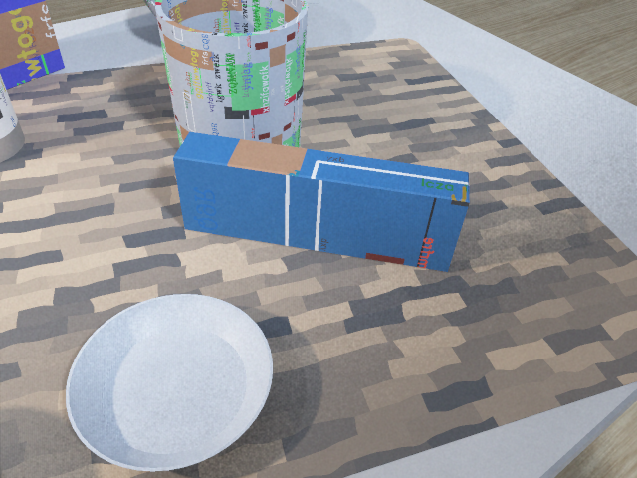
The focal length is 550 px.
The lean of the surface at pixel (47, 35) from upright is 0°.
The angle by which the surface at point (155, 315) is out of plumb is 44°.
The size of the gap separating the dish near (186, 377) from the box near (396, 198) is 6 cm.
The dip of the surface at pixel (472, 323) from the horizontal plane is 0°.
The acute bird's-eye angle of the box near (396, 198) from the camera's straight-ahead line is 83°.
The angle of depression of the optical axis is 44°.
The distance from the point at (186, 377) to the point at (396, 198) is 13 cm.
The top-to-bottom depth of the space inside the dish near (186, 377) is 1 cm.
